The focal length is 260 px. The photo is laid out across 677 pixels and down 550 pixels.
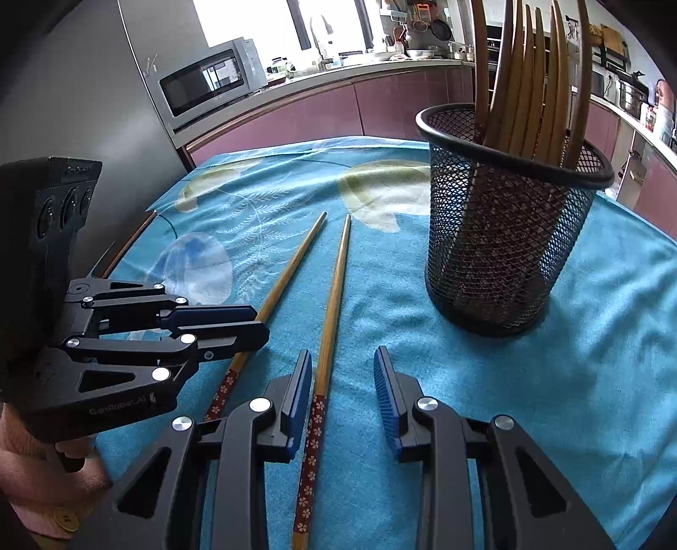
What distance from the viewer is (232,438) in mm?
61

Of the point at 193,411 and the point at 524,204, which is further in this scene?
the point at 193,411

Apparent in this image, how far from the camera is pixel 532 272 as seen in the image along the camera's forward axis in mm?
86

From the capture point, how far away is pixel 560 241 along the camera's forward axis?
0.071 m

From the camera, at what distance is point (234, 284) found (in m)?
0.190

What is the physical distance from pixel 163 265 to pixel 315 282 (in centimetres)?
18.7

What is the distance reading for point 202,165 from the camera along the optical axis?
444mm

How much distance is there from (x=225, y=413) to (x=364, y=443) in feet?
0.258

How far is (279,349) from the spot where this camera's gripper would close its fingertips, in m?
0.039

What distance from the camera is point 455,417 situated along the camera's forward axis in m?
0.070

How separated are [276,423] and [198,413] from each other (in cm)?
8.9

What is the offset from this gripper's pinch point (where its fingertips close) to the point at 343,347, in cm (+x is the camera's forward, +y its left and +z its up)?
(0.9, -0.1, 0.7)

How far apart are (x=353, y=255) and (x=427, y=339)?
0.265 ft

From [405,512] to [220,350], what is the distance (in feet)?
0.378

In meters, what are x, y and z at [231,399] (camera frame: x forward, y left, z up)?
(0.131, 0.062, -0.061)

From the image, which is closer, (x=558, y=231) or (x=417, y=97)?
(x=558, y=231)

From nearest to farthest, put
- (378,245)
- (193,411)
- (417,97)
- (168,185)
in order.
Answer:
(193,411), (378,245), (168,185), (417,97)

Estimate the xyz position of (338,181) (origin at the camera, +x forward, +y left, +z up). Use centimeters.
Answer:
(24.5, 0.1, 11.2)

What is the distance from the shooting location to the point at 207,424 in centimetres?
7.1

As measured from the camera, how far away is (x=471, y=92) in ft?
4.686

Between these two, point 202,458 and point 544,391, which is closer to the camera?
point 202,458

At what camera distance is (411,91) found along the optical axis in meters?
1.089

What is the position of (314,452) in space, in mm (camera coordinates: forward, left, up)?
(104, 12, -74)

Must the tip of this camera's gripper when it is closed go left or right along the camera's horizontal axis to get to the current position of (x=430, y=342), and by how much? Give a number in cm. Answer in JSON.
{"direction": "right", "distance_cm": 4.6}

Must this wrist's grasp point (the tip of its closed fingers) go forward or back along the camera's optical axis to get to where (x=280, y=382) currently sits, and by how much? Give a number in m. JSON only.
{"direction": "back", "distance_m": 0.033}

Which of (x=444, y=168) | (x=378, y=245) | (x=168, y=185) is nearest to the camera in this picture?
(x=444, y=168)

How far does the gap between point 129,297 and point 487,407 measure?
20.3cm
